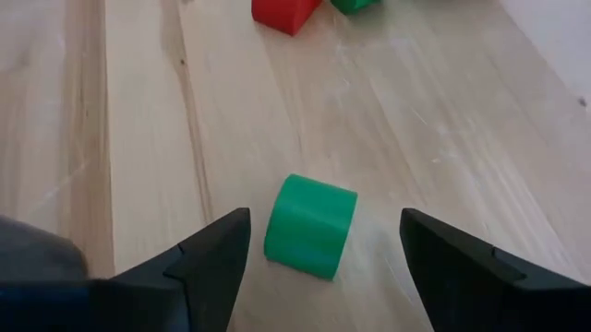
[request] the green block at (315, 206) broader than 5 cm
[reply] no
[request] From where this photo was taken, how far away is the green block at (315, 206)? In centimeters, please.
[reply] 11.5 cm
